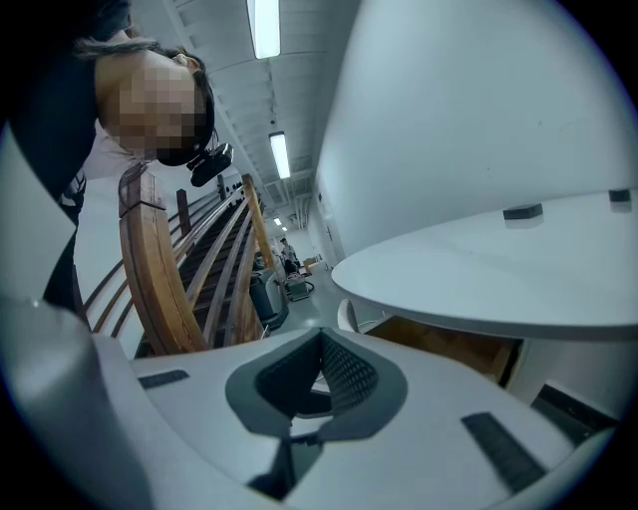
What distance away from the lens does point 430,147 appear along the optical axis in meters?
0.52

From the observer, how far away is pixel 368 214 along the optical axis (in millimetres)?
1388

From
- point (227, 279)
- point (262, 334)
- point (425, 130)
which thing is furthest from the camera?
point (262, 334)

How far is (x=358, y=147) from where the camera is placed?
1.12m

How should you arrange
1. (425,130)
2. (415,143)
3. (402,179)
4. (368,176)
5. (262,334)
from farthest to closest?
(262,334), (368,176), (402,179), (415,143), (425,130)

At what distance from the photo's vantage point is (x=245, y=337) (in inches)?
40.72

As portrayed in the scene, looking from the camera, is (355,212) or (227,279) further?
(355,212)

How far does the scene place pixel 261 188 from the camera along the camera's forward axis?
2998mm

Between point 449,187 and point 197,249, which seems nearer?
point 449,187

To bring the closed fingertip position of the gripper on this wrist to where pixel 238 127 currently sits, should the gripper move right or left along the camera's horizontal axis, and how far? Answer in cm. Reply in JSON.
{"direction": "left", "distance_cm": 107.3}

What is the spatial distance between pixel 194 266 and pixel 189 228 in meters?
1.02

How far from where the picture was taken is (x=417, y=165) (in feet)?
2.12

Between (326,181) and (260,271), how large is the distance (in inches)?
66.88

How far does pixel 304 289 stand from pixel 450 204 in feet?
7.78

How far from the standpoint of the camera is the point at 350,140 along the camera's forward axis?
3.877 ft

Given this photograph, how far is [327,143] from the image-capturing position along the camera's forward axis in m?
1.70

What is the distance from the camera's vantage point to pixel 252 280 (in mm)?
1592

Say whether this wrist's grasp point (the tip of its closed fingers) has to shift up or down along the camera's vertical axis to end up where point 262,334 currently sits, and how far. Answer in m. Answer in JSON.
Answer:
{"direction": "down", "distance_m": 0.811}

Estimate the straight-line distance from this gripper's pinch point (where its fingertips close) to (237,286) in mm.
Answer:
1335

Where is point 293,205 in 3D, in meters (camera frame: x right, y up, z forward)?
(-0.788, 1.310, 4.047)

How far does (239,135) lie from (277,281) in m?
2.12

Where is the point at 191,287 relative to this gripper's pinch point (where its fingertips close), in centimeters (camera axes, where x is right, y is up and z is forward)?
(-62.2, -11.6, 47.7)

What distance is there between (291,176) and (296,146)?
68.8 centimetres

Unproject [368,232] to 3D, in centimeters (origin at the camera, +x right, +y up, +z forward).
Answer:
(48.2, 20.7, 151.1)

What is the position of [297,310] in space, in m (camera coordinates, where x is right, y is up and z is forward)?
(-0.364, -0.869, 2.155)

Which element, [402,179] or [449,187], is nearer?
[449,187]

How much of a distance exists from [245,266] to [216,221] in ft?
8.54
